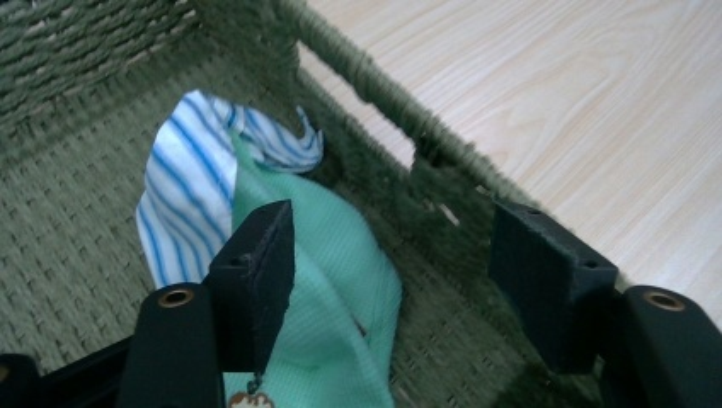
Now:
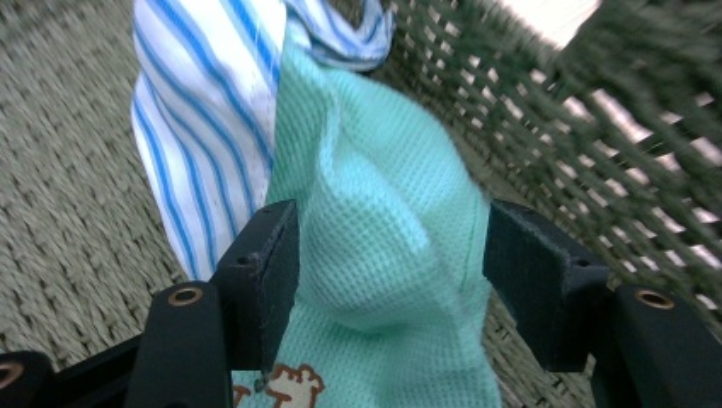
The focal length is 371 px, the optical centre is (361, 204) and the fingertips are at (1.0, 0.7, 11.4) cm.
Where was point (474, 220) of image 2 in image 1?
[379, 279]
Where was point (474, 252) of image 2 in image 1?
[379, 303]
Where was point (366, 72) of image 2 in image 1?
[306, 173]
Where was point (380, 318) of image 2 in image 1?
[313, 355]
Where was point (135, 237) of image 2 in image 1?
[133, 301]
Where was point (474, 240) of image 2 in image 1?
[379, 294]
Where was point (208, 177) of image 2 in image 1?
[190, 259]
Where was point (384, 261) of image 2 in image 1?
[308, 312]
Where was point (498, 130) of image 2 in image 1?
[398, 212]
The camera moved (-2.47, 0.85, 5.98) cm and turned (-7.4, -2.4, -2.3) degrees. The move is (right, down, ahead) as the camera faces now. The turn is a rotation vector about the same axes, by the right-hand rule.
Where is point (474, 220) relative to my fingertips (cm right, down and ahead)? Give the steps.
In image 1: (379, 279)
Lens distortion: small
Corrected for the turn = (379, 279) rotated by (7.4, 2.4, 2.3) degrees = (392, 231)
Disparity in x = 392 − 474 = -82 px
Pixels from centre = 392 − 361 = 31 px
Depth = (focal length × move right − pixels from centre × move ahead) / disparity = (371 × (-2.47) − 31 × 5.98) / (-82) = (-916.37 − 185.38) / (-82) = -1101.75 / (-82) = 13.4 cm
Right of the camera = (x − centre x) × depth / focal length = (474 − 361) × 13.4 / 371 = 4.1 cm
Down from the camera = (y − centre y) × depth / focal length = (220 − 204) × 13.4 / 371 = 0.6 cm
Offset = (right, down, depth) − fingertips = (4.1, 0.6, 13.4) − (1.0, 0.7, 11.4) = (3.1, -0.1, 2.0) cm
Is that point where the fingertips would close? no
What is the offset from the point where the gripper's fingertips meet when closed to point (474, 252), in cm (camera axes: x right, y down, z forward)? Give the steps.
In image 1: (379, 303)
Lens distortion: small
Corrected for the turn = (379, 303) rotated by (7.4, 2.4, 2.3) degrees = (391, 254)
Disparity in x = 391 − 474 = -83 px
Pixels from centre = 391 − 361 = 30 px
Depth = (focal length × move right − pixels from centre × move ahead) / disparity = (371 × (-2.47) − 30 × 5.98) / (-83) = (-916.37 − 179.4) / (-83) = -1095.77 / (-83) = 13.2 cm
Right of the camera = (x − centre x) × depth / focal length = (474 − 361) × 13.2 / 371 = 4.0 cm
Down from the camera = (y − centre y) × depth / focal length = (252 − 204) × 13.2 / 371 = 1.7 cm
Offset = (right, down, depth) − fingertips = (4.0, 1.7, 13.2) − (1.0, 0.7, 11.4) = (3.0, 1.0, 1.8) cm
Is that point where the fingertips would close? no
